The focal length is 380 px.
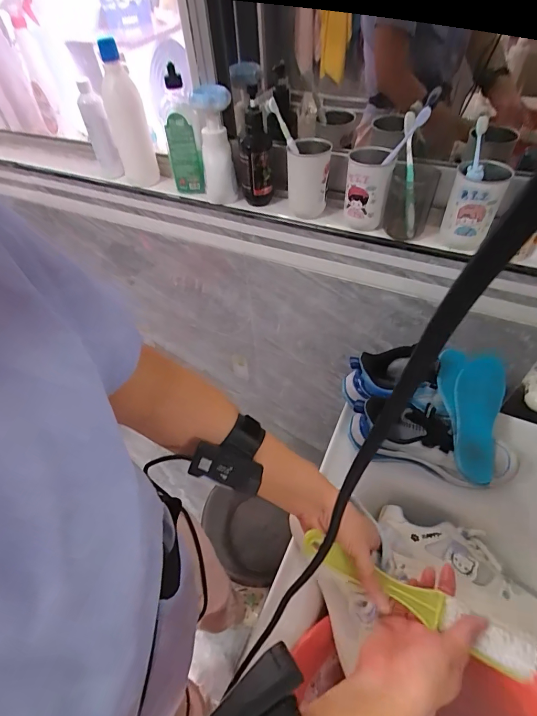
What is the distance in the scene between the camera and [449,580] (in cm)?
39.3

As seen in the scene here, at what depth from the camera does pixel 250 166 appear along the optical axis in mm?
700

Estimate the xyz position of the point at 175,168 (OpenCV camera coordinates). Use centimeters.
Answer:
(-19.1, -39.1, 77.8)

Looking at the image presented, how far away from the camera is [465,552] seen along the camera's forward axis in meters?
0.509

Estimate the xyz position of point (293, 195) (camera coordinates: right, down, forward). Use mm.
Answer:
(51, -326, 754)

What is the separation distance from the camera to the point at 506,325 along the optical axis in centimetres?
69.1

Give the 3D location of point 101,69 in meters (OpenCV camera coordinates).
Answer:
(-0.319, -0.554, 0.723)

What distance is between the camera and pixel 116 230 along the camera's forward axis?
990 millimetres

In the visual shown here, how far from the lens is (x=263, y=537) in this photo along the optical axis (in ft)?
4.195

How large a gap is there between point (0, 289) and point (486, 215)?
63.4 centimetres

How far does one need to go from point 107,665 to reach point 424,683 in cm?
23.9

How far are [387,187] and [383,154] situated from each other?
3.03 inches

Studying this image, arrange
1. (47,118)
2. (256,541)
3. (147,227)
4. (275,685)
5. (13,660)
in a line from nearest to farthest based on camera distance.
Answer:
(13,660) → (275,685) → (147,227) → (47,118) → (256,541)

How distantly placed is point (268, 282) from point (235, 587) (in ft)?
3.038

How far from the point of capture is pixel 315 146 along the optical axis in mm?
699

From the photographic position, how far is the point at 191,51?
655 millimetres

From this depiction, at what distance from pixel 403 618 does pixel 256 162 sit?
71.0cm

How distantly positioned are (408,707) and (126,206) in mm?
996

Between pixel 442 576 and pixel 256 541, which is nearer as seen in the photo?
pixel 442 576

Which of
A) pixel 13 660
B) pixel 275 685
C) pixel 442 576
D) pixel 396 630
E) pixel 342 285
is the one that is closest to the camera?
pixel 13 660

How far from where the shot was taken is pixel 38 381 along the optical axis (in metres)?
0.219

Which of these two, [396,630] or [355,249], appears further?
[355,249]

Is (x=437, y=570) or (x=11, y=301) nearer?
(x=11, y=301)
